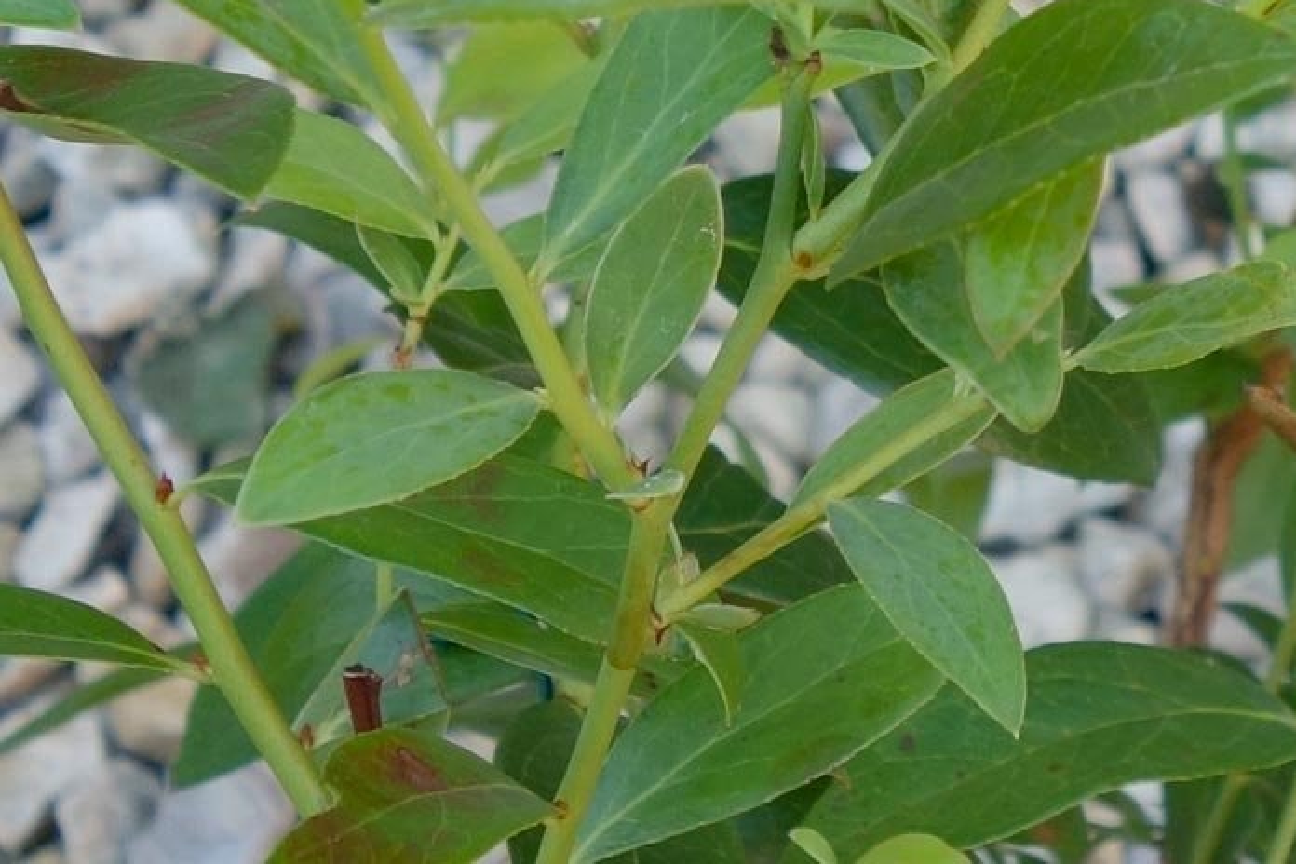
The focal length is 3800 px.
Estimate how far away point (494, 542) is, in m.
0.509
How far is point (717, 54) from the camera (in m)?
0.501
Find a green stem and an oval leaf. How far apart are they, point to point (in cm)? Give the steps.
Green stem: at (406, 103), depth ≈ 43.9 cm
Oval leaf: at (380, 444), depth ≈ 45.4 cm
Offset in the image plane ≈ 4.2 cm
Depth offset = 45.4 − 43.9 = 1.5 cm
Distance = √(offset in the image plane² + depth offset²) = √(4.2² + 1.5²) = 4.5 cm
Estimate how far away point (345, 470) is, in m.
0.448
